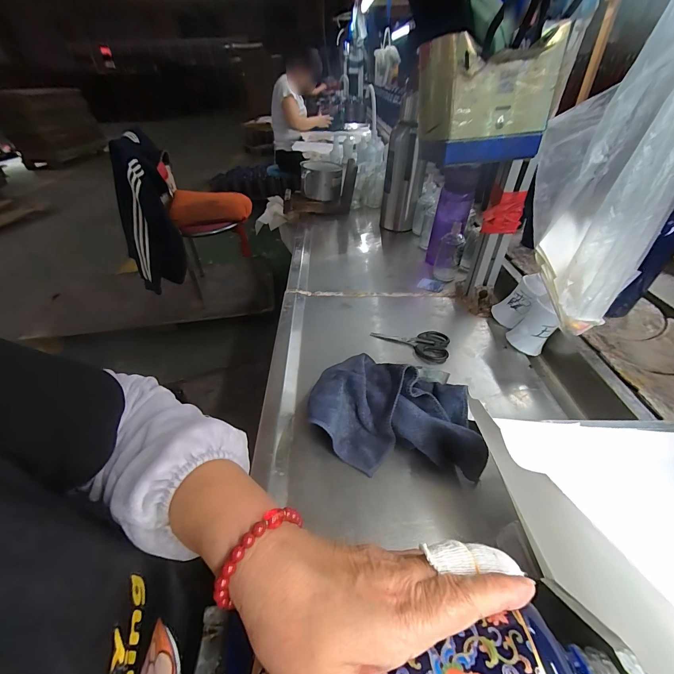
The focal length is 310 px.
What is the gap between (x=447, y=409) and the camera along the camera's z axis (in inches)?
15.98

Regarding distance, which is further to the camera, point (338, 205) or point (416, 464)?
point (338, 205)

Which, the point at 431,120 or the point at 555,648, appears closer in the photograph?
the point at 555,648

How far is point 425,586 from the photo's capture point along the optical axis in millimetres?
167

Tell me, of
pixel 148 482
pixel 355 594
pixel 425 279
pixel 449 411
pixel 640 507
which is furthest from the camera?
pixel 425 279

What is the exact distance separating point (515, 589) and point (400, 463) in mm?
208

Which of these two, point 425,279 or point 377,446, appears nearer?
point 377,446

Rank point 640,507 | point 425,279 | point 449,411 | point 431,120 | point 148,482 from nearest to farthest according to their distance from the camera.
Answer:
point 148,482
point 640,507
point 449,411
point 431,120
point 425,279

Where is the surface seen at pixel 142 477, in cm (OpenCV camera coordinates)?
(-13.4, 9.7, 21.6)

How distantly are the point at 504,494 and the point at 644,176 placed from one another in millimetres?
327

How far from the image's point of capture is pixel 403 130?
2.584 feet

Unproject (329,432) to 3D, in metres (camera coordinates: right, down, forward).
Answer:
(-0.009, 0.113, 0.372)

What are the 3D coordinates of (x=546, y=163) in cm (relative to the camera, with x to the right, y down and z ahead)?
(20.9, -17.4, 31.4)

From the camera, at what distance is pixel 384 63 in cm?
168.5

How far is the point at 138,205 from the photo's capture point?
4.122 feet

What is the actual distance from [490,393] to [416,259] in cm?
43.4

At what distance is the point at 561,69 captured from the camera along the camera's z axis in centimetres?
39.7

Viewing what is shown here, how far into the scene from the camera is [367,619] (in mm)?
150

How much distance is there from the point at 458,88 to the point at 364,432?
45.6cm

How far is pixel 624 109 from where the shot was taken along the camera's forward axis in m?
0.260

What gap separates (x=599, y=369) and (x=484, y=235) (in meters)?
0.283

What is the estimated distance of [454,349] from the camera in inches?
21.14

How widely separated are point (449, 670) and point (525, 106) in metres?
0.565
